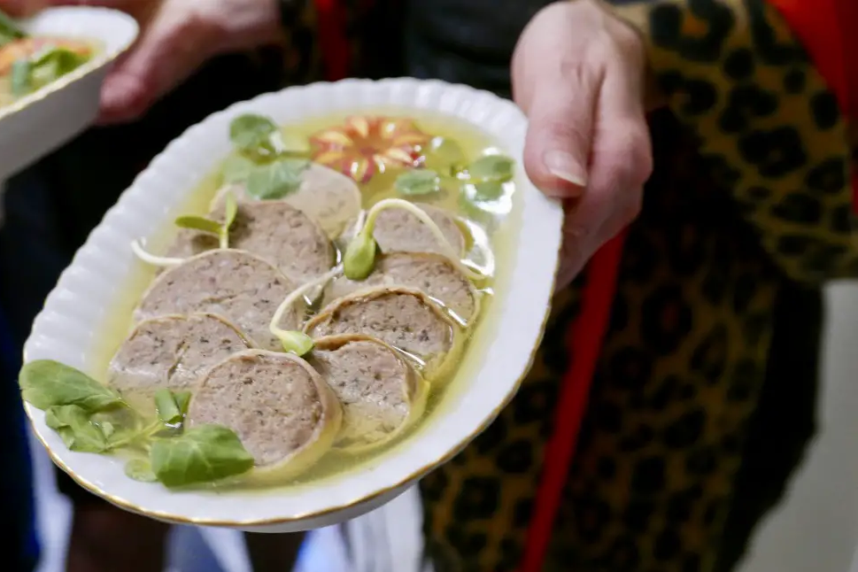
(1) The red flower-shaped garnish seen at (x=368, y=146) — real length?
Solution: About 5 cm.
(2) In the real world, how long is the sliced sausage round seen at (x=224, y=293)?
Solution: close to 6 cm
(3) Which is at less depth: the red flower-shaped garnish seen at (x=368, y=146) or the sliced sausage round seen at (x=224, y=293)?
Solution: The nearer one is the sliced sausage round.
